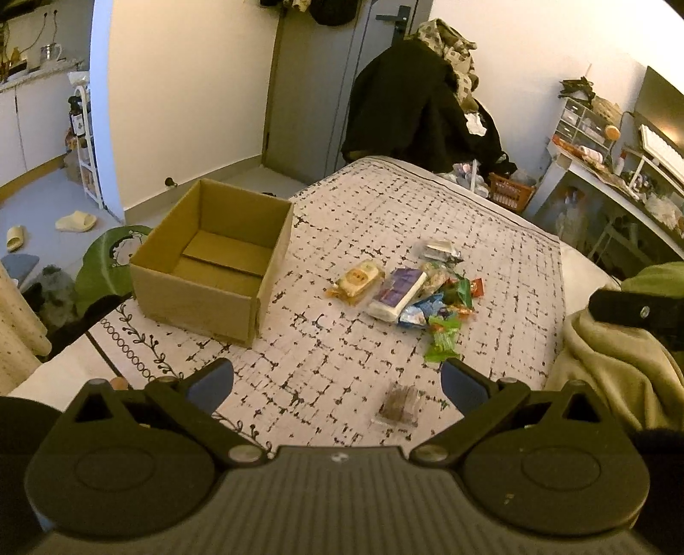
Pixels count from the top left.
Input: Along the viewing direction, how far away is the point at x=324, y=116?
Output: 1417 mm
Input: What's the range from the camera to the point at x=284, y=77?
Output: 1392 mm
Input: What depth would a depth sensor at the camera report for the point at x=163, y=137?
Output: 1109 mm
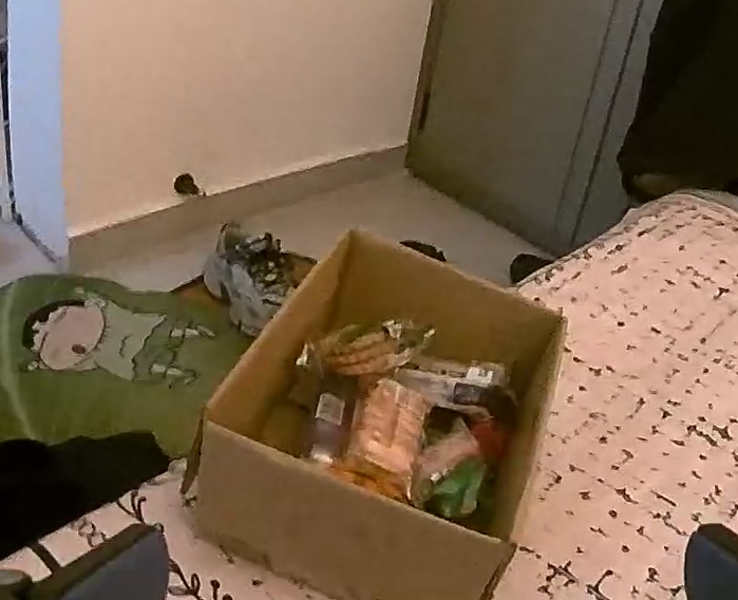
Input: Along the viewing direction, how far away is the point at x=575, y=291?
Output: 661 mm
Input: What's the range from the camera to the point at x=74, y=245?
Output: 1361 mm
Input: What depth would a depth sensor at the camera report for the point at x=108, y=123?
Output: 1312 mm
